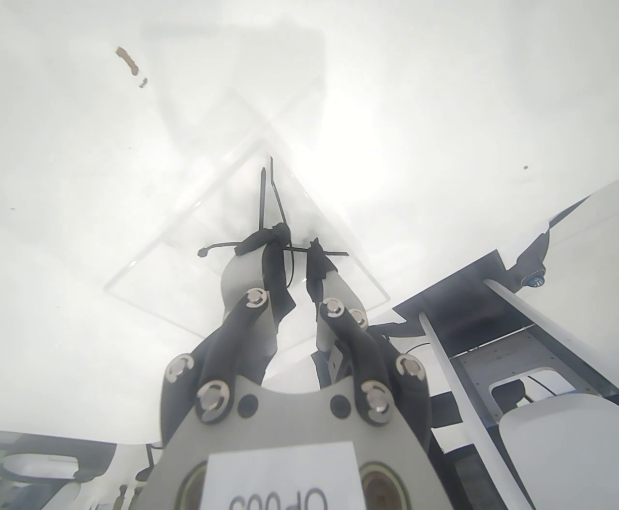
What's the extra depth of the point at (532, 454) beyond the point at (541, 219)? In centimeters, please. Reply in plain English.
Answer:
Depth-wise, the point at (532, 454) exceeds the point at (541, 219) by 15.5 cm.
The point at (298, 161) is how far from the camera? In centimeters, please. Reply in plain English.
Answer:
In camera coordinates, the point at (298, 161) has a depth of 10.6 cm.
Of the point at (538, 23) and the point at (51, 378), which sits deeper in the scene? Reply in plain English.
Answer:
Of the point at (538, 23) and the point at (51, 378), the one sitting further away is the point at (51, 378).
nearer the camera? the point at (344, 375) or the point at (141, 170)
Reply in plain English.
Answer:
Looking at the point at (344, 375) and the point at (141, 170), the camera sits closer to the point at (344, 375).
How far off is the point at (538, 23) from the point at (141, 170)? In centimeters, please. Reply in plain English.
Answer:
Measured in 3D, the distance from the point at (141, 170) to the point at (538, 23) is 17.5 cm.
